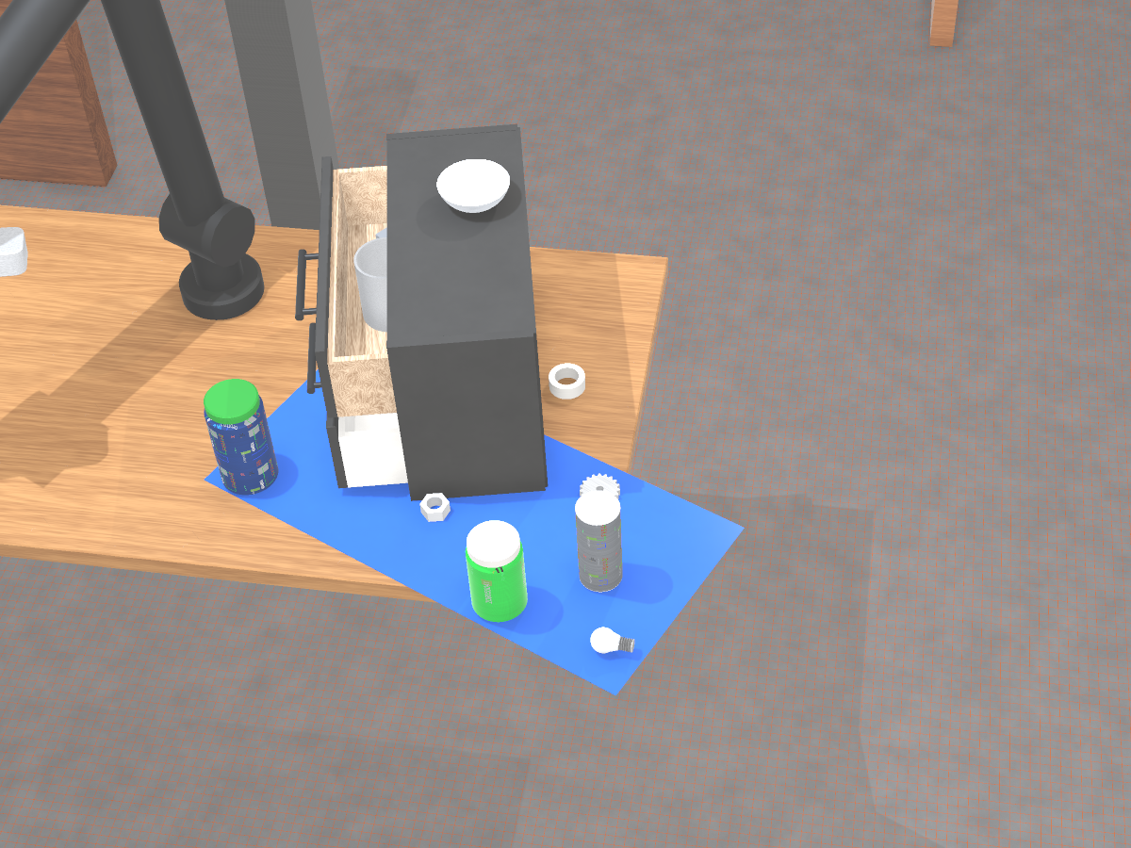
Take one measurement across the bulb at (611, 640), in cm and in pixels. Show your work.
True span ≈ 5.2 cm
Edges: (590, 640), (634, 640)
Span in the image = 634 − 590 = 44 px
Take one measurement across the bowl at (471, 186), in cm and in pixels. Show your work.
True span ≈ 8.8 cm
Edges: (437, 186), (508, 186)
Span in the image = 508 − 437 = 71 px
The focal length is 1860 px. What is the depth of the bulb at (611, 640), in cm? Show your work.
Depth = focal length × true span ÷ span in the image = 1860 × 5.2 ÷ 44 = 219.8 cm
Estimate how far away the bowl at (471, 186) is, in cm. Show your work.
Depth = focal length × true span ÷ span in the image = 1860 × 8.8 ÷ 71 = 230.5 cm
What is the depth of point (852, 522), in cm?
332.4
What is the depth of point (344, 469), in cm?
233.6
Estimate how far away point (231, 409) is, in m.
2.27
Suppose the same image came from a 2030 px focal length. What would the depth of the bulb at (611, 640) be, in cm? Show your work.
Depth = focal length × true span ÷ span in the image = 2030 × 5.2 ÷ 44 = 239.9 cm
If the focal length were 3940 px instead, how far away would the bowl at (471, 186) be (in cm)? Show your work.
Depth = focal length × true span ÷ span in the image = 3940 × 8.8 ÷ 71 = 488.3 cm
